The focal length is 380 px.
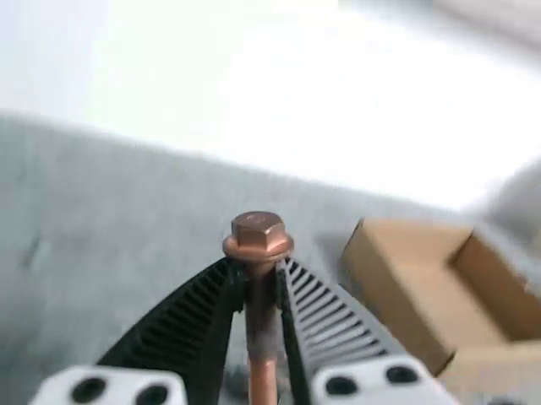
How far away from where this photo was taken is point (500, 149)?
525 millimetres

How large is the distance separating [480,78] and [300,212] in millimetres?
273

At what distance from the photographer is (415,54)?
438 mm

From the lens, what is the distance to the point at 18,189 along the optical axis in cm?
34.1

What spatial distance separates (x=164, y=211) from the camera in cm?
37.6

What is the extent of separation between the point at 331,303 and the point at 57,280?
0.245 metres

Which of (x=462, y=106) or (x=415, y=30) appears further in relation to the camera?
(x=462, y=106)

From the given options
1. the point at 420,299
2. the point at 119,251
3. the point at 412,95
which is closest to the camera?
the point at 119,251

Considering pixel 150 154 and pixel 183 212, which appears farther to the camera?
pixel 150 154

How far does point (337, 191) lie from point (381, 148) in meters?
0.080

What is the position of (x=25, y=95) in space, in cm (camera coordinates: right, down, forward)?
(-26.4, -11.6, 41.2)

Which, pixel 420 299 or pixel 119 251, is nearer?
pixel 119 251

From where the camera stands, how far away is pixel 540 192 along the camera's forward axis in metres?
0.576

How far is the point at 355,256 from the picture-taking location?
1.252 ft

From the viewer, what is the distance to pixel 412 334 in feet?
0.977

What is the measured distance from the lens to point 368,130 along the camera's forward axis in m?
0.484

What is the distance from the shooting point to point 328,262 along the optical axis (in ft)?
1.271

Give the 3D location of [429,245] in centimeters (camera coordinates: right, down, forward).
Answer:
(16.9, 4.5, 40.5)

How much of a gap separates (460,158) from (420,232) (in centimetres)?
19.5

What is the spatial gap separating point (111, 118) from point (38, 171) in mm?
104

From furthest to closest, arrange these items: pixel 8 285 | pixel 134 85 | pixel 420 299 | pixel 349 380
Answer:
pixel 134 85
pixel 420 299
pixel 8 285
pixel 349 380

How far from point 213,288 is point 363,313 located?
42mm

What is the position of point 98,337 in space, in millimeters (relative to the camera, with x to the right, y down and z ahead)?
(-111, 87, 248)
